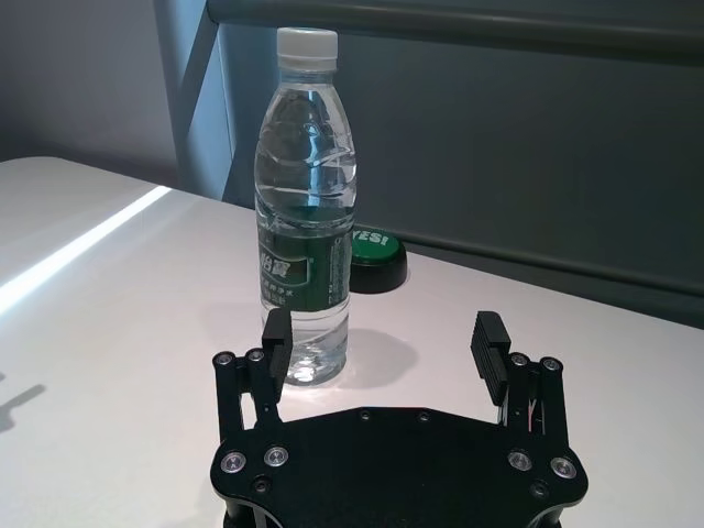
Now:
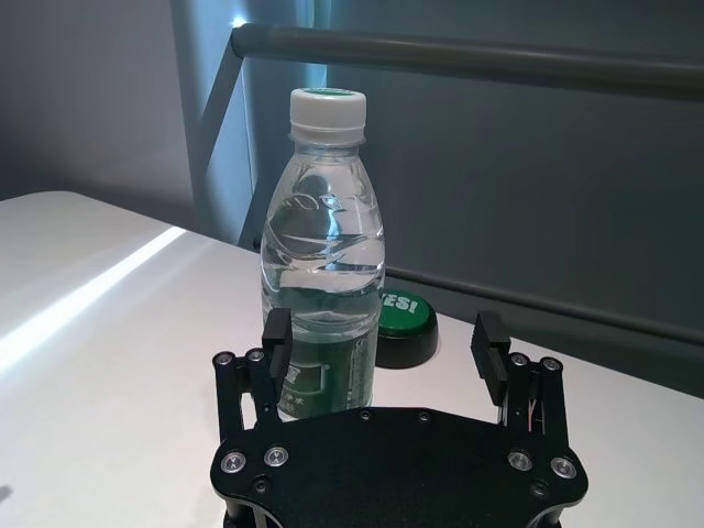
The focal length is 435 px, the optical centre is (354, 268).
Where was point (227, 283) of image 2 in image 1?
[215, 231]
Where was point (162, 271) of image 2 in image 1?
[153, 222]
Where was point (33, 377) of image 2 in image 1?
[47, 307]
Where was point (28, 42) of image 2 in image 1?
out of view
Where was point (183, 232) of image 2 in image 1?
[168, 191]
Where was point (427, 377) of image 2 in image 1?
[398, 300]
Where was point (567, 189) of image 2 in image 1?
[528, 150]
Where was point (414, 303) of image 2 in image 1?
[385, 237]
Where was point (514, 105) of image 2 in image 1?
[478, 70]
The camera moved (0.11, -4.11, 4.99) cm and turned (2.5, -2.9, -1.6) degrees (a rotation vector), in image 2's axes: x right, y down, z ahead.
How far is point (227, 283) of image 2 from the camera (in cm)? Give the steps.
In image 1: (215, 231)
Lens distortion: small
Corrected for the turn = (215, 231) rotated by (-2.5, 2.9, 1.6) degrees = (240, 247)
Disparity in y = 247 - 283 = -36 px
Pixels from centre = 247 - 268 = -21 px
Depth = (focal length * move down - pixels from centre * move ahead) / disparity = (435 * (-4.11) - (-21) * 4.99) / (-36) = (-1787.85 - (-104.79)) / (-36) = -1683.06 / (-36) = 46.8 cm
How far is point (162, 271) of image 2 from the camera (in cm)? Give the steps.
In image 1: (153, 222)
Lens distortion: small
Corrected for the turn = (153, 222) rotated by (-2.5, 2.9, 1.6) degrees = (181, 237)
Disparity in y = 237 - 271 = -34 px
Pixels from centre = 237 - 268 = -31 px
Depth = (focal length * move down - pixels from centre * move ahead) / disparity = (435 * (-4.11) - (-31) * 4.99) / (-34) = (-1787.85 - (-154.69)) / (-34) = -1633.16 / (-34) = 48.0 cm
